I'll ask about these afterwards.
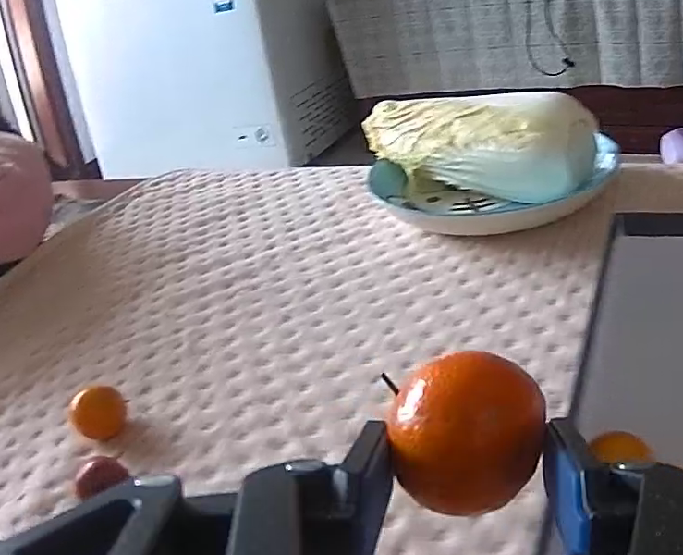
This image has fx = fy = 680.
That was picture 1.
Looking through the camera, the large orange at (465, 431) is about 12.3 centimeters away.
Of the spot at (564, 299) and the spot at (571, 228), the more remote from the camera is the spot at (571, 228).
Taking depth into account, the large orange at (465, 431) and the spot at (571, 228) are 38.4 centimeters apart.
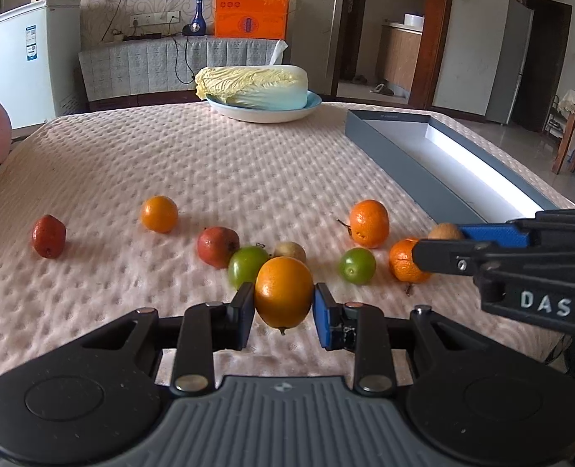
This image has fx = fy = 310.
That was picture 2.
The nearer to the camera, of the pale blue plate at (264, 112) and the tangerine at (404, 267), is the tangerine.
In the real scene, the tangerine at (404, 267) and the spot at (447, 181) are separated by 22.2 centimeters, point to point.
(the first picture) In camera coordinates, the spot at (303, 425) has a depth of 35.3 centimeters.
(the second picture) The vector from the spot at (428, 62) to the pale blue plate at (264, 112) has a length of 260.0 centimeters.
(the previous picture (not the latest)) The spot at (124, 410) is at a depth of 37.7 centimeters.
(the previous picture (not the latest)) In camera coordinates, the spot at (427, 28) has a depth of 182.7 centimeters.
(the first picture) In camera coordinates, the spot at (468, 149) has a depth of 50.2 centimeters.
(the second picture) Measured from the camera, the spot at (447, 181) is 37.3 centimeters away.
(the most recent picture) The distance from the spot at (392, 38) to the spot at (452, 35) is 98.1 centimeters.
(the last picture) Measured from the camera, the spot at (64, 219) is 24.5 centimeters away.
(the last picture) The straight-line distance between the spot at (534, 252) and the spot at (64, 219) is 34.7 centimeters.
